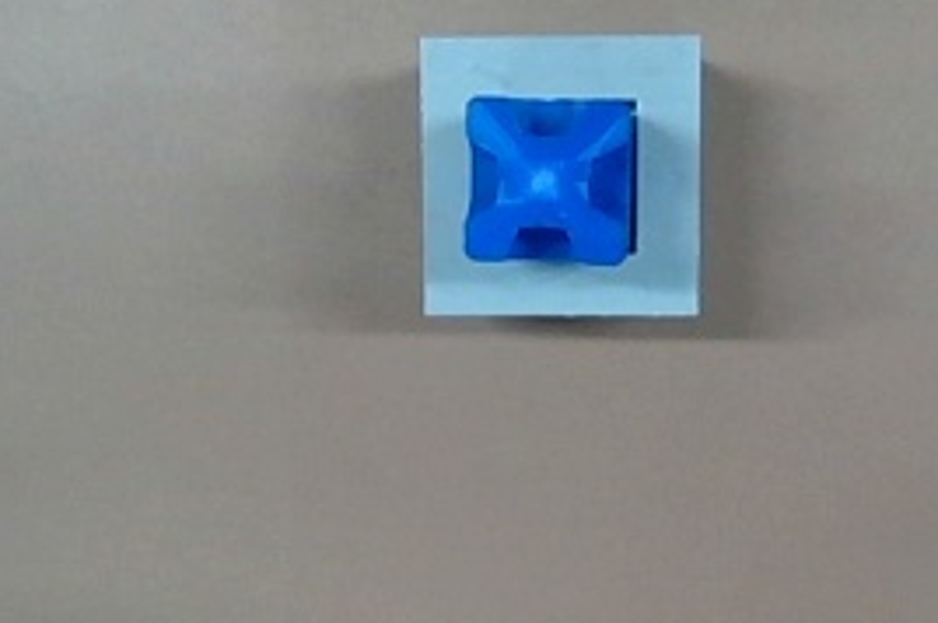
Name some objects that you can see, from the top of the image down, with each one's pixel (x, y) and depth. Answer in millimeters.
1. light blue square block: [659, 75], 428 mm
2. blue plastic object: [554, 180], 423 mm

